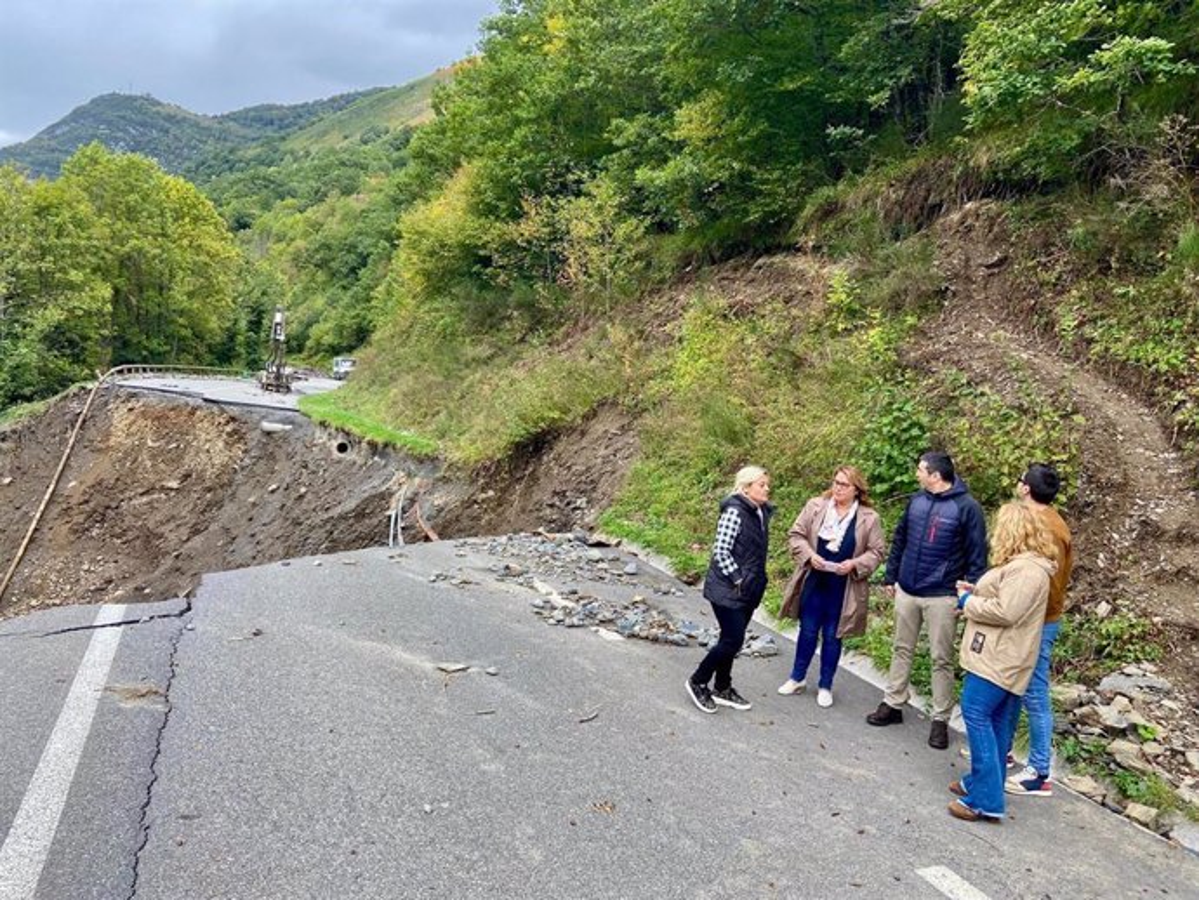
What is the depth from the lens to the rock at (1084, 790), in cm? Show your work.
Edges: (1064, 776), (1106, 795)
Actual span parallel to the image plane: about 28.3 cm
Apparent span = sqrt((1106 - 1064)^2 + (795 - 776)^2) = 46 px
Focal length: about 770 px
Depth = focal length * actual span / apparent span = 770 * 28.3 / 46 = 473.7 cm
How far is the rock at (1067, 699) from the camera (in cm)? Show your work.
Edges: (1050, 694), (1090, 694)
Actual span parallel to the image plane: about 27.9 cm
Apparent span = 1090 - 1050 = 40 px
Depth = focal length * actual span / apparent span = 770 * 27.9 / 40 = 537.1 cm
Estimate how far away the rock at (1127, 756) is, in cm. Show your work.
Edges: (1107, 748), (1153, 767)
Actual span parallel to the image plane: about 31.2 cm
Apparent span = sqrt((1153 - 1107)^2 + (767 - 748)^2) = 50 px
Depth = focal length * actual span / apparent span = 770 * 31.2 / 50 = 480.5 cm
